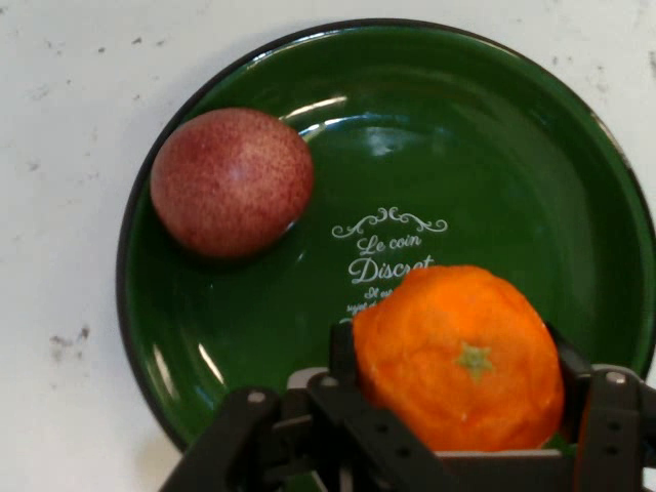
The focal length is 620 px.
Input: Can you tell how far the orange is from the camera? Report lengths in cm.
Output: approximately 14.7 cm
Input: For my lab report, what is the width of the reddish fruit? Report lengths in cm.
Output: approximately 6.4 cm
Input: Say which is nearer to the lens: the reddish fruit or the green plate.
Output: the reddish fruit
